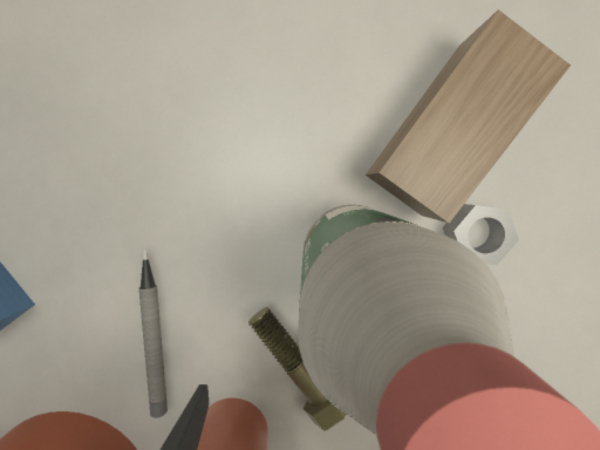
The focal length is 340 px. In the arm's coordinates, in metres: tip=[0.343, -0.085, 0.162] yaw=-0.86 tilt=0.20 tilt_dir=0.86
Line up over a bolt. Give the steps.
Bolt: at (294, 368)
Going straight down, the gripper lands at: (298, 325)
Gap right in the image ≈ -0.001 m
Gap up in the image ≈ -0.018 m
Image right, in the arm's axes = (cos(yaw), sin(yaw)) = (cos(-0.86), sin(-0.86)) = (0.652, -0.758)
Image up, in the arm's axes = (-sin(yaw), cos(yaw)) = (0.758, 0.652)
Move = gap right · image right + gap up · image up = -0.001 · (0.652, -0.758) + (-0.018) · (0.758, 0.652) = (-0.014, -0.011) m
Target = tip + move = (0.343, -0.085) + (-0.014, -0.011) = (0.329, -0.096) m
Length of the move = √((-0.014)² + (-0.011)²) = 0.018 m
Lined up before moving (within 0.02 m)? 0.018 < 0.02, so yes
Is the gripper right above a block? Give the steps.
Block: at (468, 117)
Going straight down, the gripper lands at: (298, 325)
Gap right in the image ≈ 0.080 m
Gap up in the image ≈ 0.124 m
Image right, in the arm's axes = (cos(yaw), sin(yaw)) = (cos(-0.86), sin(-0.86)) = (0.652, -0.758)
Image up, in the arm's axes = (-sin(yaw), cos(yaw)) = (0.758, 0.652)
Move = gap right · image right + gap up · image up = 0.080 · (0.652, -0.758) + 0.124 · (0.758, 0.652) = (0.146, 0.020) m
Target = tip + move = (0.343, -0.085) + (0.146, 0.020) = (0.489, -0.065) m
Length of the move = √(0.146² + 0.020²) = 0.147 m
Lined up (within 0.02 m)? 0.147 ≥ 0.02, so no
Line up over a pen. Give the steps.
Pen: at (152, 341)
Going straight down, the gripper lands at: (298, 325)
Gap right in the image ≈ -0.090 m
Gap up in the image ≈ -0.008 m
Image right, in the arm's axes = (cos(yaw), sin(yaw)) = (cos(-0.86), sin(-0.86)) = (0.652, -0.758)
Image up, in the arm's axes = (-sin(yaw), cos(yaw)) = (0.758, 0.652)
Move = gap right · image right + gap up · image up = -0.090 · (0.652, -0.758) + (-0.008) · (0.758, 0.652) = (-0.065, 0.063) m
Target = tip + move = (0.343, -0.085) + (-0.065, 0.063) = (0.278, -0.022) m
Length of the move = √((-0.065)² + 0.063²) = 0.091 m
Lined up before moving (within 0.02 m)? 0.091 ≥ 0.02, so no
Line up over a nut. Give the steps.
Nut: at (497, 232)
Going straight down, the gripper lands at: (298, 325)
Gap right in the image ≈ 0.116 m
Gap up in the image ≈ 0.065 m
Image right, in the arm's axes = (cos(yaw), sin(yaw)) = (cos(-0.86), sin(-0.86)) = (0.652, -0.758)
Image up, in the arm's axes = (-sin(yaw), cos(yaw)) = (0.758, 0.652)
Move = gap right · image right + gap up · image up = 0.116 · (0.652, -0.758) + 0.065 · (0.758, 0.652) = (0.125, -0.046) m
Target = tip + move = (0.343, -0.085) + (0.125, -0.046) = (0.468, -0.131) m
Length of the move = √(0.125² + (-0.046)²) = 0.133 m
Lined up before moving (within 0.02 m)? 0.133 ≥ 0.02, so no
